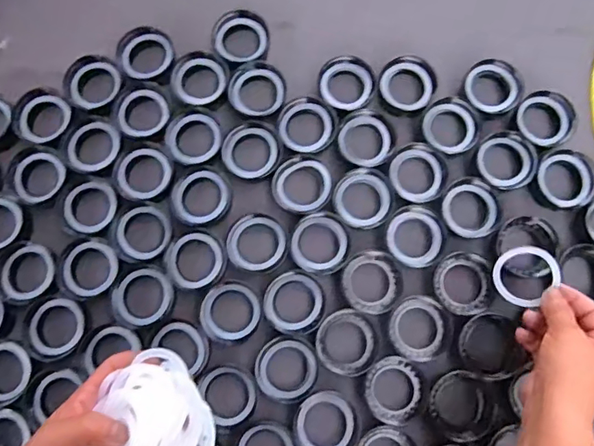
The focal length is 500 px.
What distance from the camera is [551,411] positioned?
0.401m

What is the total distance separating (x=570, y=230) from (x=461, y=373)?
0.738ft

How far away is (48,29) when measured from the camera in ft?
2.213

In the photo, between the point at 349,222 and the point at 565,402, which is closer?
the point at 565,402

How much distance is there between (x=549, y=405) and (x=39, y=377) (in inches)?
19.82

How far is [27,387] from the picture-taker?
1.781 ft

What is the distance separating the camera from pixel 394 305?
55.3cm

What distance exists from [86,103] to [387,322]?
447mm

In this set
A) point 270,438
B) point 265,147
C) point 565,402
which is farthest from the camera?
point 265,147

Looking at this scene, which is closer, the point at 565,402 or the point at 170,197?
the point at 565,402

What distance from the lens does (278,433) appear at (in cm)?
54.0

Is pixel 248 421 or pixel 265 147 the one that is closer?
pixel 248 421

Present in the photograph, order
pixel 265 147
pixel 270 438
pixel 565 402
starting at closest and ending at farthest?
pixel 565 402 < pixel 270 438 < pixel 265 147

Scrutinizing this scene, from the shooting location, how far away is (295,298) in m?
0.571

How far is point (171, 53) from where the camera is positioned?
0.613 meters

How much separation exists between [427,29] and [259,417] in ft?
2.196

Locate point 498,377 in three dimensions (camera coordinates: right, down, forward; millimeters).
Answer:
(220, 168, 550)

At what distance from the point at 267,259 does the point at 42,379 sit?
27.7cm

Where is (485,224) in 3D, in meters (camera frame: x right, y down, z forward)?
(0.218, 0.002, 0.585)

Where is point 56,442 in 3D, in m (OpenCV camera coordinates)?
(-0.161, 0.147, 0.338)

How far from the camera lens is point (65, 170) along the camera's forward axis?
594mm

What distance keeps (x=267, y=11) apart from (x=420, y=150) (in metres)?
0.364

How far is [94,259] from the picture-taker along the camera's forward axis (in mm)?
610
